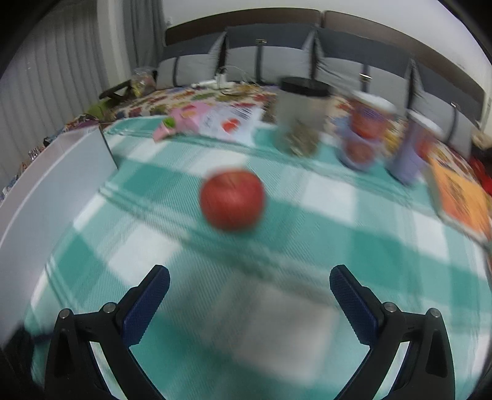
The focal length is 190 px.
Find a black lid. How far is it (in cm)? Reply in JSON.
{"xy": [305, 87], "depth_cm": 21.0}
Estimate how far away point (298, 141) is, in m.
0.285
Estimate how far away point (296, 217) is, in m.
0.209
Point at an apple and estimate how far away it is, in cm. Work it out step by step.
Pixel: (232, 200)
Edges: (199, 200), (265, 200)
Apparent size = 265 - 199 = 66 px
Actual size ≈ 6.2 cm
Depth = focal length × actual size / apparent size = 190 × 6.2 / 66 = 17.8 cm
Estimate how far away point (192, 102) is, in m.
0.764
